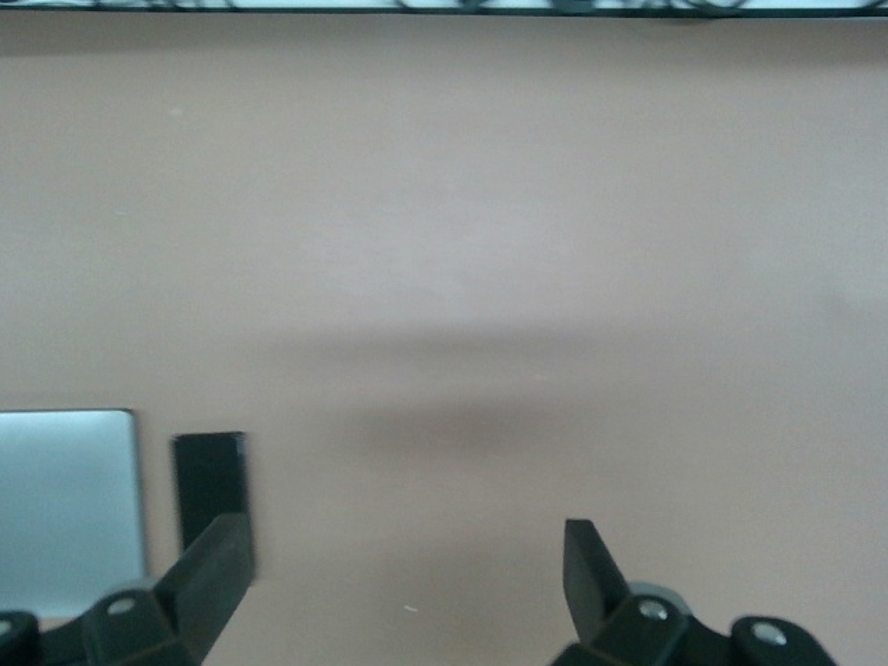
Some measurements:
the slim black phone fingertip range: 0.438 m.
